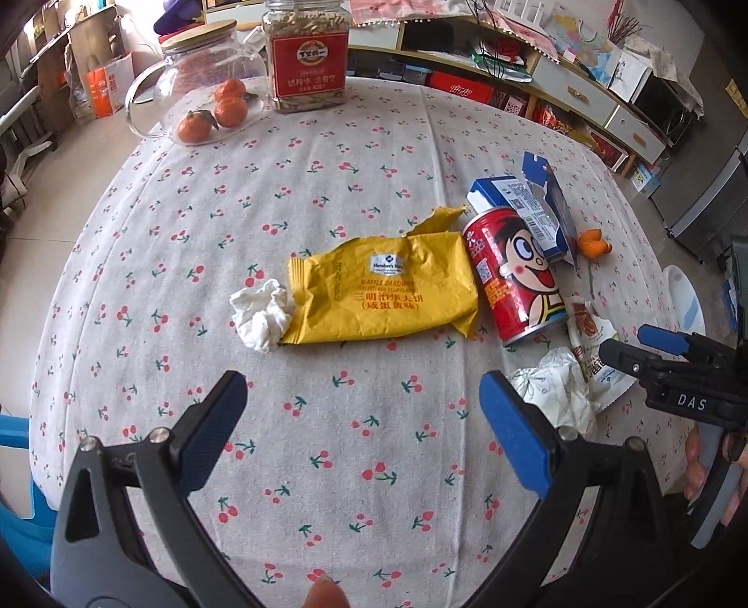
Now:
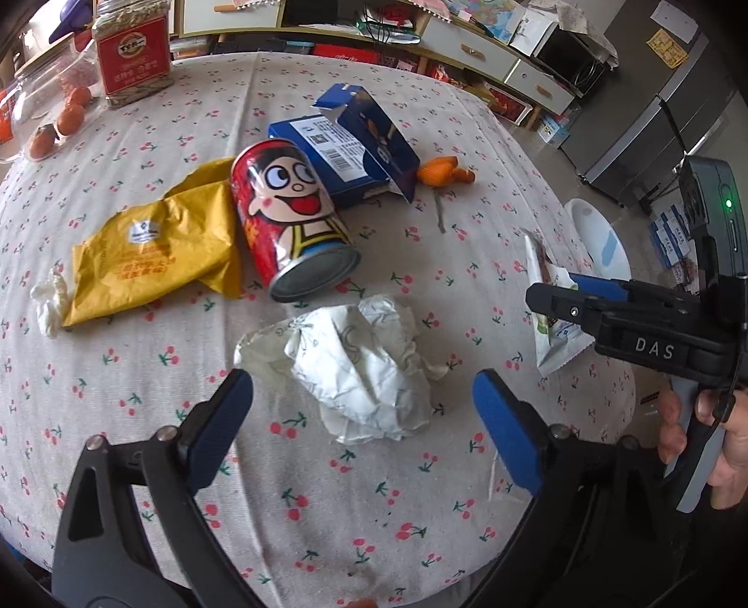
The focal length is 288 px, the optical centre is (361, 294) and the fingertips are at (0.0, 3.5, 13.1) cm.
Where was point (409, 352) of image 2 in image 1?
[586, 392]
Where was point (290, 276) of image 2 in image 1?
[531, 332]
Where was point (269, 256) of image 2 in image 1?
[512, 311]
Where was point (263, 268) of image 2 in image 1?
[505, 320]
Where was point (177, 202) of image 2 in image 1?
[422, 243]
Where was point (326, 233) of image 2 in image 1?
[559, 304]
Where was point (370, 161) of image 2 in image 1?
[560, 235]
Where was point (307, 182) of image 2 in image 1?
[543, 257]
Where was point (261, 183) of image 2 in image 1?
[512, 251]
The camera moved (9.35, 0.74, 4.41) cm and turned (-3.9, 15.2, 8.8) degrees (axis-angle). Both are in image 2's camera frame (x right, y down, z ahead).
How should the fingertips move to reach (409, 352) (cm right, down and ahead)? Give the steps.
Match in image 1: (586, 392)
Lens distortion: too large to triangulate
Depth by eye ≈ 13.4 cm
Right of the camera = (x - centre x) · depth / focal length = (409 - 361) · 13.4 / 288 = 2.2 cm
Down from the camera = (y - centre y) · depth / focal length = (352 - 294) · 13.4 / 288 = 2.7 cm
From the fingertips = (right, down, depth) - fingertips = (2.2, 2.7, 13.4) - (0.0, 3.5, 13.1) = (2.2, -0.8, 0.3) cm
Between the fingers? maybe
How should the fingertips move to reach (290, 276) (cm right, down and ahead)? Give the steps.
Match in image 1: (531, 332)
Lens distortion: too large to triangulate
Depth by eye ≈ 12.9 cm
Right of the camera = (x - centre x) · depth / focal length = (290 - 361) · 12.9 / 288 = -3.2 cm
Down from the camera = (y - centre y) · depth / focal length = (276 - 294) · 12.9 / 288 = -0.8 cm
From the fingertips = (right, down, depth) - fingertips = (-3.2, -0.8, 12.9) - (0.0, 3.5, 13.1) = (-3.2, -4.3, -0.2) cm
Between the fingers? no
